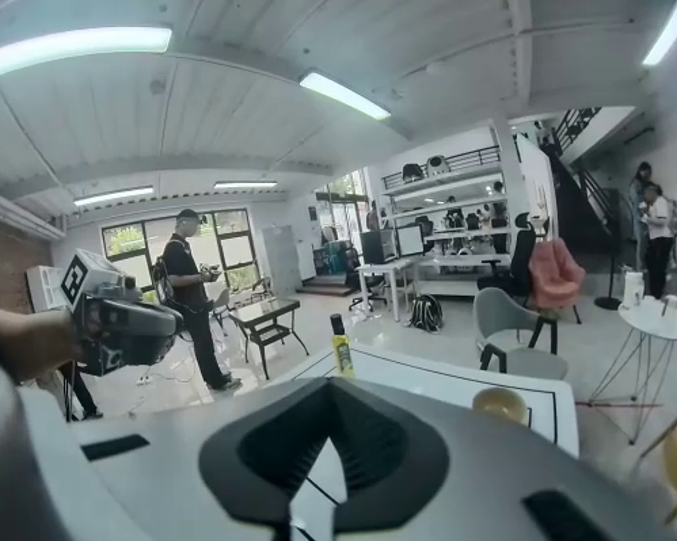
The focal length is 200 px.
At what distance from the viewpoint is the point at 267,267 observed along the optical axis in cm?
489.2

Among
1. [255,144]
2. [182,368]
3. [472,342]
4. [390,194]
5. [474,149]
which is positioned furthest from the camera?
[474,149]

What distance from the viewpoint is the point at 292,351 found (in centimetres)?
231.9

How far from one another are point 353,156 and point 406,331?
3346 mm

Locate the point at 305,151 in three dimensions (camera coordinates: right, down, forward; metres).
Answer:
(-0.537, -2.038, 3.180)

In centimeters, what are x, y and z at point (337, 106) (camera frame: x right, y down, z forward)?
(0.3, -200.7, 212.1)

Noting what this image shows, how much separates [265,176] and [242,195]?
1.083 m

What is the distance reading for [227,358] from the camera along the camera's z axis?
7.671 feet

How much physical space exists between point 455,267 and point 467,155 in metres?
5.647

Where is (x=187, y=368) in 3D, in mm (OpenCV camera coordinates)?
(-1976, 1287, 2140)

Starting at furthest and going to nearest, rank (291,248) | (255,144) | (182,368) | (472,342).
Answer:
(291,248) → (255,144) → (182,368) → (472,342)

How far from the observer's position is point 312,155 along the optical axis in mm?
3381

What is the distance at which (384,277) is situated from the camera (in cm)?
344.0

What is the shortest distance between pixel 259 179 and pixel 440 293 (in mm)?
4080

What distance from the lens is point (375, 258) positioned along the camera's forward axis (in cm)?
277.5

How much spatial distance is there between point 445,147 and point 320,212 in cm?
533.0

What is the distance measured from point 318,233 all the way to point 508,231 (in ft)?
15.155

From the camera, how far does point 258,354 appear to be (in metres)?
2.374

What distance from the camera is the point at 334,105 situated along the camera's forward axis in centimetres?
208.2

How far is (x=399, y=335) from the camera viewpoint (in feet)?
7.424

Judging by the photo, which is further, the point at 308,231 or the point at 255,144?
the point at 308,231

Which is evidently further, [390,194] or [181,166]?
[390,194]

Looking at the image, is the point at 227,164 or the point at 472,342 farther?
the point at 227,164
